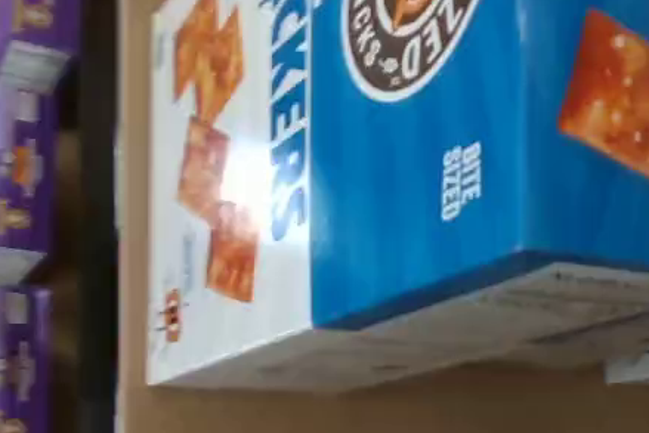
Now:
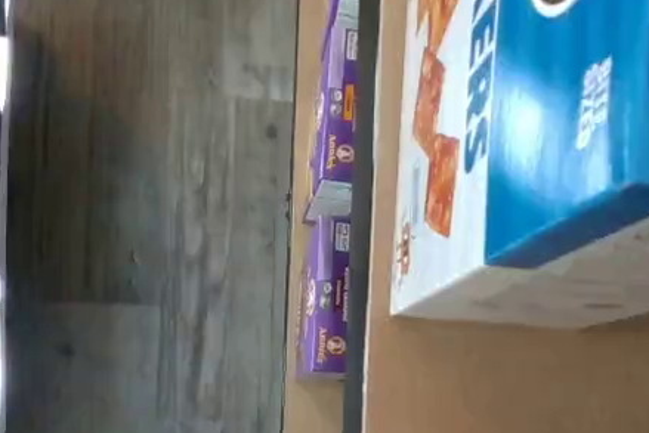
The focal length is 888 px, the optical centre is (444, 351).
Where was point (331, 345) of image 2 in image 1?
[7, 428]
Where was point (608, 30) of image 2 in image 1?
[471, 119]
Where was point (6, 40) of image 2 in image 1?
out of view
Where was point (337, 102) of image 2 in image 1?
[7, 164]
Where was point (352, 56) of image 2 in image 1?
[27, 117]
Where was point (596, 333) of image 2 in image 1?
[353, 396]
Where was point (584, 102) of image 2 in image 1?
[447, 179]
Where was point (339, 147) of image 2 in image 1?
[9, 211]
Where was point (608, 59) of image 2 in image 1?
[475, 144]
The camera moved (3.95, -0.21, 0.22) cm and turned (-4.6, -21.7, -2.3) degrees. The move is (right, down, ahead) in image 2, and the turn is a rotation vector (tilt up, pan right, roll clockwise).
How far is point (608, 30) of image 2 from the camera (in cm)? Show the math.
Match in image 1: (471, 119)
Lens distortion: small
With the camera's turn undone = (471, 119) rotated by (4.6, 21.7, 2.3) degrees = (847, 23)
Parallax in x = 847 - 608 = 239 px
Pixels from centre = 847 - 444 = 403 px
Depth = (focal length × move right - pixels from centre × move ahead) / parallax = (888 × 3.95 - 403 × 0.22) / 239 = (3507.6 - 88.66) / 239 = 3418.94 / 239 = 14.3 cm
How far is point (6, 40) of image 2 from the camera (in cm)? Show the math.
Match in image 1: out of view, so can't triangulate
Depth by eye ≈ 70.4 cm
